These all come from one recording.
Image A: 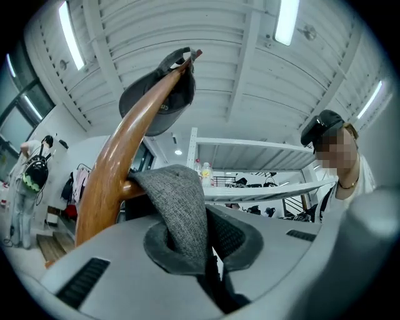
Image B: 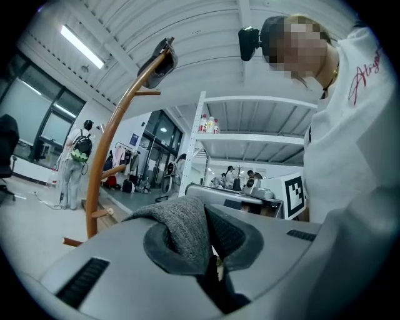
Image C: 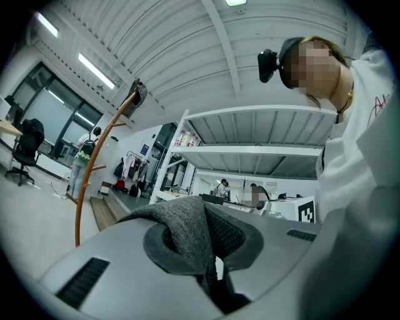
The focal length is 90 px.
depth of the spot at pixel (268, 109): 25.9 inches
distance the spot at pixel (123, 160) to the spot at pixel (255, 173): 150.3 inches
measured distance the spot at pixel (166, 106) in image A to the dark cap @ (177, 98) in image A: 1.5 inches
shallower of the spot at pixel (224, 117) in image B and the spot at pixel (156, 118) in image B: the spot at pixel (224, 117) in image B
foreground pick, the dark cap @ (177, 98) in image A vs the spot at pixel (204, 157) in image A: the dark cap @ (177, 98) in image A
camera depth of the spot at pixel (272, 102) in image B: 26.5 inches
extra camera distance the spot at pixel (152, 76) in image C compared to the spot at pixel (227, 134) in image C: 11.3 inches
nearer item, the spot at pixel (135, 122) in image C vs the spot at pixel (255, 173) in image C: the spot at pixel (255, 173) in image C
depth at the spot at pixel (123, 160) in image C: 112.0 inches
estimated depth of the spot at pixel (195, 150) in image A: 28.9 inches
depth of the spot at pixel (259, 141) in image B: 23.3 inches
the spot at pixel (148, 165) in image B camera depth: 167.1 inches
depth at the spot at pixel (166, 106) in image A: 8.6 inches
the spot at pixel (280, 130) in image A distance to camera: 71.8 inches
